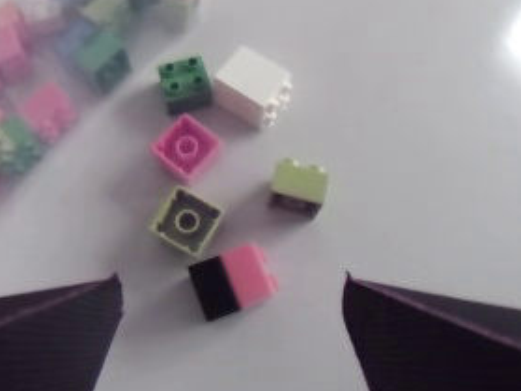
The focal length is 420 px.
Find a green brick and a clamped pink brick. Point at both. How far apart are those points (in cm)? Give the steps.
Green brick: pixel (183, 79), depth ≈ 27.6 cm
Clamped pink brick: pixel (47, 109), depth ≈ 24.1 cm
Gap in the image plane ≈ 8.5 cm
Depth gap = 27.6 − 24.1 = 3.5 cm
Straight-line distance = √(gap in the image plane² + depth gap²) = √(8.5² + 3.5²) = 9.2 cm
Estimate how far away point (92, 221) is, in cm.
26.0
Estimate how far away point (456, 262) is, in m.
0.250
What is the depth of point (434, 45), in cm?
31.2
